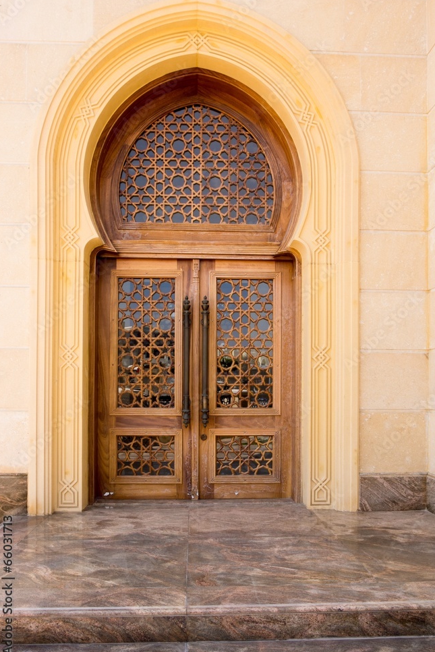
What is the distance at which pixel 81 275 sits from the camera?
473 cm

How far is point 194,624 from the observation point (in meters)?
2.93

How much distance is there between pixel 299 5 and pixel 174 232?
2435 millimetres

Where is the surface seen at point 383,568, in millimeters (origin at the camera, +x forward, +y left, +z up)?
(3469, -1134, -1660)

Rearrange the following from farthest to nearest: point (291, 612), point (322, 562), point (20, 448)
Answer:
point (20, 448), point (322, 562), point (291, 612)

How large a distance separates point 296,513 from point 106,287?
2.85 m

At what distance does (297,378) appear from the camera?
199 inches

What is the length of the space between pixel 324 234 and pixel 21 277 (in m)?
2.84

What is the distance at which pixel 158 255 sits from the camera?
201 inches

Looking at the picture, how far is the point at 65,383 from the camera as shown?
4713 millimetres

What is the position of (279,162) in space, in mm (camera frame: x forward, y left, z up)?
(5240, -639, 1688)

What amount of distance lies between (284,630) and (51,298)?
3.25 m

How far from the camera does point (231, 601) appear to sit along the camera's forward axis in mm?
3030

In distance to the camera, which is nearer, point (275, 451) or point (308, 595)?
point (308, 595)

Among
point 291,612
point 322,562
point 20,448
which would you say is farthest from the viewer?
point 20,448

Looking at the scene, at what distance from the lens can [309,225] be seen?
4835 mm

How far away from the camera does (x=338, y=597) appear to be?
307 centimetres

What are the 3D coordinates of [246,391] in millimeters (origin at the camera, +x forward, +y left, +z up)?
(5177, -296, -667)

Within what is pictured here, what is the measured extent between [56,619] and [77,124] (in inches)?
160

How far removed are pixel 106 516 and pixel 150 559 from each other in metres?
1.09

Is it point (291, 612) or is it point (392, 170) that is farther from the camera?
point (392, 170)

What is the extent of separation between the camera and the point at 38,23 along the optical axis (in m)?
4.71

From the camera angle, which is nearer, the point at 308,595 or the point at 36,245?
the point at 308,595
